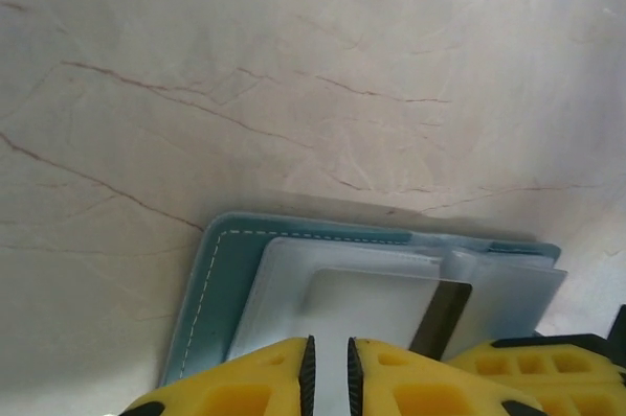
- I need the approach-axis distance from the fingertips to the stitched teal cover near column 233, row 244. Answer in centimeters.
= 0.8
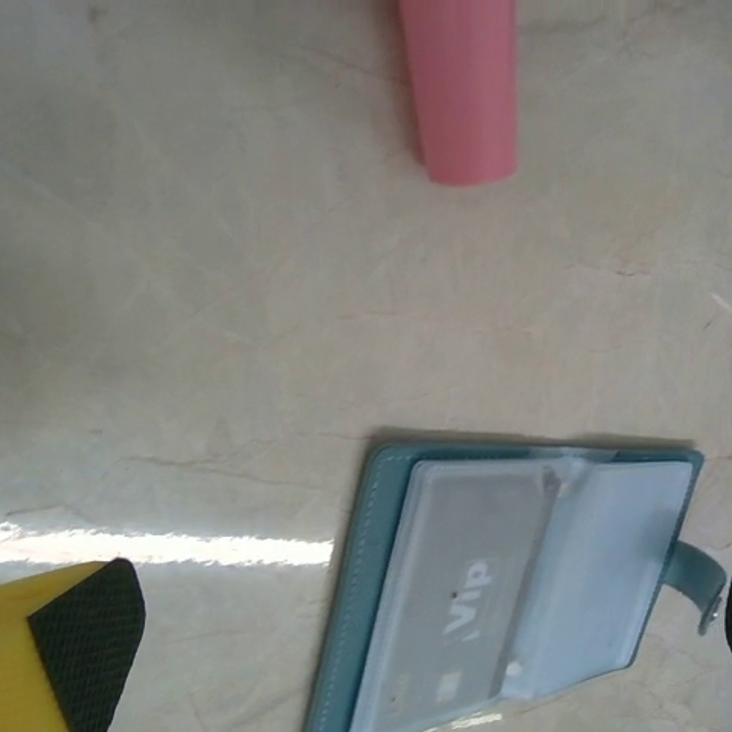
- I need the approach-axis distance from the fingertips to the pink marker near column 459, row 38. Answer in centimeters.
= 7.2
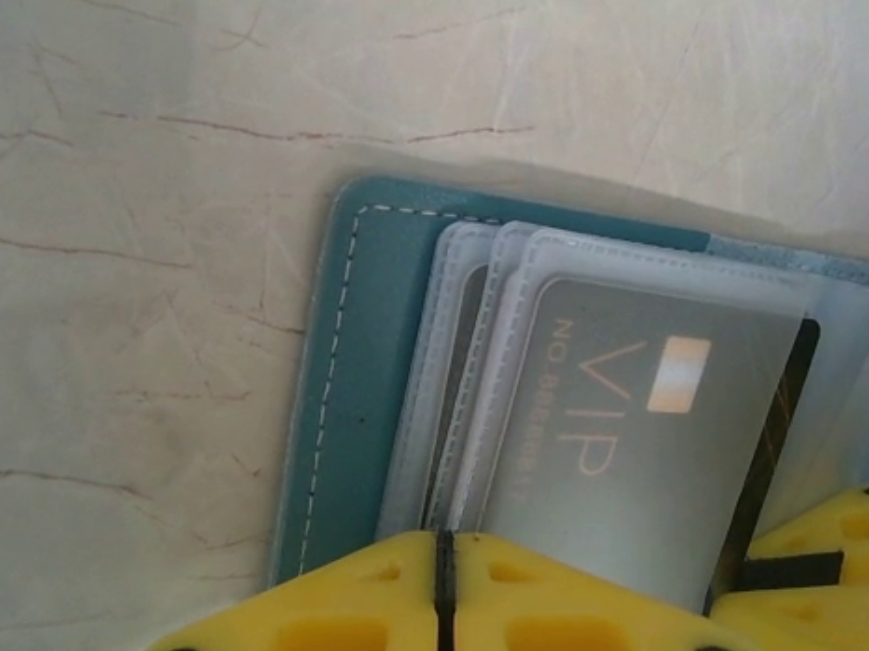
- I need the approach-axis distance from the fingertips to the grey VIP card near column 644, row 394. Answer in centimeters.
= 1.9
